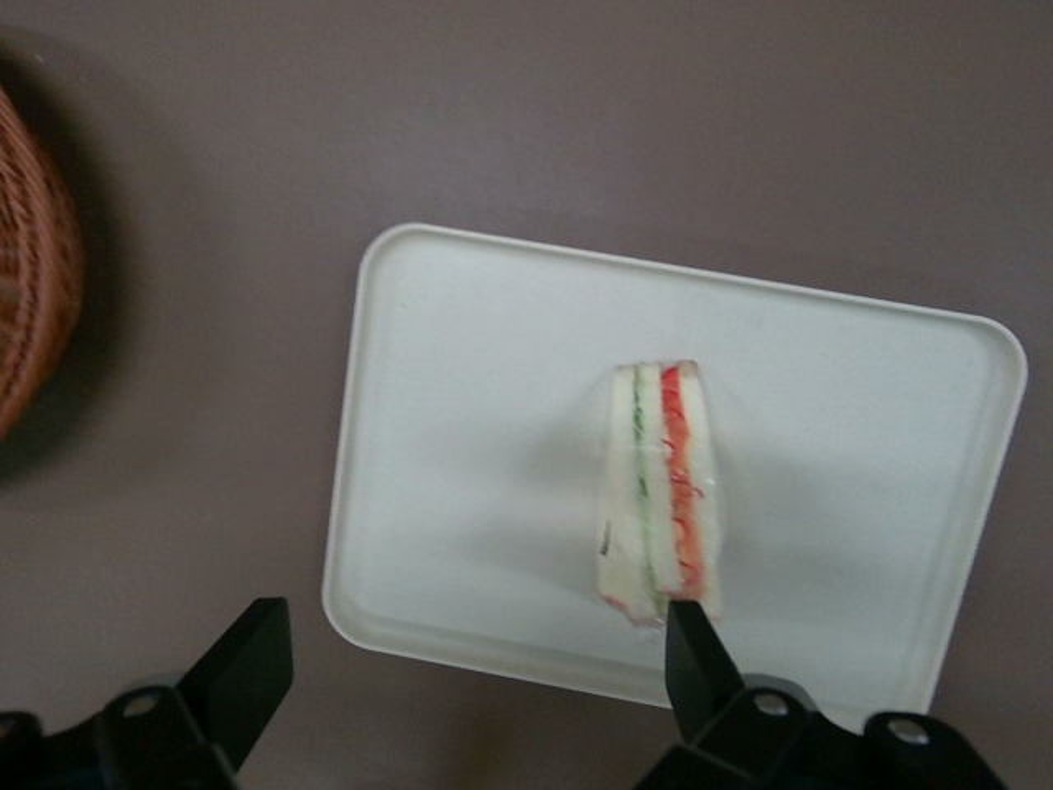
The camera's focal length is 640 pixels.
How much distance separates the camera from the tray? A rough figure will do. From where the picture was taken, the tray is about 387 mm away.
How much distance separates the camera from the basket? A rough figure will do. From where the picture was taken, the basket is about 332 mm away.
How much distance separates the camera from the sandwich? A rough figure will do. From where the picture was taken, the sandwich is about 316 mm away.
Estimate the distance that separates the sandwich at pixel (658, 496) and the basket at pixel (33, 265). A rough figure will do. The distance of the sandwich from the basket is about 345 mm.
